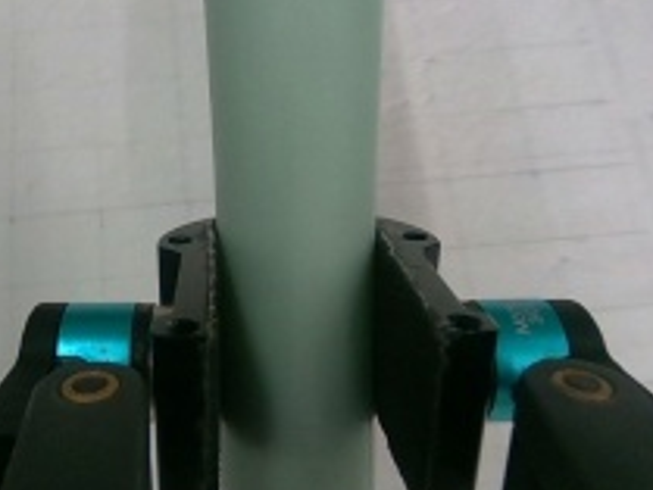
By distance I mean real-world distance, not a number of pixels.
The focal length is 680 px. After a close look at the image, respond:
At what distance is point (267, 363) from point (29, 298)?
0.377ft

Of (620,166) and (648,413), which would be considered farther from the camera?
(620,166)

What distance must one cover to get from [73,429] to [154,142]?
0.456ft

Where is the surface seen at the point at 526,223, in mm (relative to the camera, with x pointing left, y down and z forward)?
(-52, -6, 192)

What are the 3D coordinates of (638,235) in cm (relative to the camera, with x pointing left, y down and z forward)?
(-8.1, -0.2, 19.4)

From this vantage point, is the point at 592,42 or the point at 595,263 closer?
the point at 595,263

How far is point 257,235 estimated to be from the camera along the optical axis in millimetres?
77

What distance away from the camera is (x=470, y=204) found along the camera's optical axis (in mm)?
192

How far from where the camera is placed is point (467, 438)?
0.250 feet

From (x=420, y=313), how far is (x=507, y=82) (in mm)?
144

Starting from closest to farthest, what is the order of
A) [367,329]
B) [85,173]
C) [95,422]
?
1. [95,422]
2. [367,329]
3. [85,173]

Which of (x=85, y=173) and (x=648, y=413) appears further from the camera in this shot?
(x=85, y=173)

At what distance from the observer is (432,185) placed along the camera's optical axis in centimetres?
19.2

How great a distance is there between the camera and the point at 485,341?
73mm

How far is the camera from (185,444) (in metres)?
0.071

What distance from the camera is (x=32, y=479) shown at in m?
0.052

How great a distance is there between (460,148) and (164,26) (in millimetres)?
94

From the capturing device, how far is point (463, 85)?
203 millimetres

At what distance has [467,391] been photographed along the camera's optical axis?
0.243ft

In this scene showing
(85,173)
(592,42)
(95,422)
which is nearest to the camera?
(95,422)

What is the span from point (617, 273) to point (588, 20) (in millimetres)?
78

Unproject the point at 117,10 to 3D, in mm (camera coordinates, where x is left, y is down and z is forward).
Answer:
(63, -71, 199)

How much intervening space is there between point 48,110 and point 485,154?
0.124 meters
